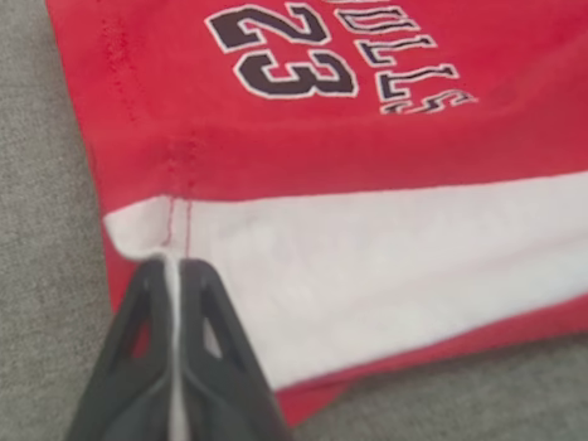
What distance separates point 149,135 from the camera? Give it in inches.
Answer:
5.0 inches
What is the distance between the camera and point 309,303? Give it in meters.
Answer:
0.123 meters
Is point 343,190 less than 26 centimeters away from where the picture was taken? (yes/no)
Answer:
yes
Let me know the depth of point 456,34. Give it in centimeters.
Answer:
17.2 centimeters
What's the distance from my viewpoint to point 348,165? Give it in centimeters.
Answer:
13.5 centimeters
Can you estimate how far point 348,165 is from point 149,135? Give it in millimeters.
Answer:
42 millimeters
